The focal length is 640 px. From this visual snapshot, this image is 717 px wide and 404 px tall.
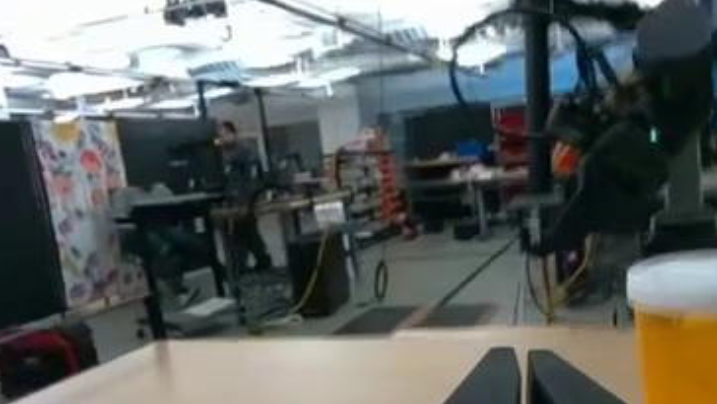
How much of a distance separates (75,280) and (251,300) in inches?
45.41

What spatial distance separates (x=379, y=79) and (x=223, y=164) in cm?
150.3

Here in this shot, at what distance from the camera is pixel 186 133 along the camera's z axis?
4.108 metres

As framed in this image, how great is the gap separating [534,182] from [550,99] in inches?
6.39

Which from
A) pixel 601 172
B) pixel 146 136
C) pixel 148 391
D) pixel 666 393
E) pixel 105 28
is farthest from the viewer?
pixel 105 28

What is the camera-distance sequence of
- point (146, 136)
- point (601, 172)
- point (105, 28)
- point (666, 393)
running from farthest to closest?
point (105, 28) > point (146, 136) > point (601, 172) > point (666, 393)

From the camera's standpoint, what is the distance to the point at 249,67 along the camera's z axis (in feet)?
16.243

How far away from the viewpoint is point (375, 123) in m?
5.047

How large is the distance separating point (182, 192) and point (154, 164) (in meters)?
0.221

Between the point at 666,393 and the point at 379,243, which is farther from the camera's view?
the point at 379,243

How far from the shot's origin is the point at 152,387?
0.352 meters

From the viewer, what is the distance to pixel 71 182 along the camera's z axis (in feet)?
14.343

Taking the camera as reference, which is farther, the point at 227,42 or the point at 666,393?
the point at 227,42

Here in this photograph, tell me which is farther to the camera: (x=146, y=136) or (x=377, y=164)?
(x=377, y=164)

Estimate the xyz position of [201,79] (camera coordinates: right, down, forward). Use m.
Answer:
(-1.094, -0.864, 4.936)

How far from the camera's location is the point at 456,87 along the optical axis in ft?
16.416

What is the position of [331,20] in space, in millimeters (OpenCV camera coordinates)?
(-168, -1311, 4888)

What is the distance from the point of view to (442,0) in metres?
4.834

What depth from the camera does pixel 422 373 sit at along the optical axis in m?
0.306

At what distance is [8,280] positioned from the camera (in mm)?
4014

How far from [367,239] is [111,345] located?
2.038 metres

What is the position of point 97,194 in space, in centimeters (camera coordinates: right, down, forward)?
(-164.6, -3.5, 443.6)

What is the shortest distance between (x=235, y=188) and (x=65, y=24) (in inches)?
68.45
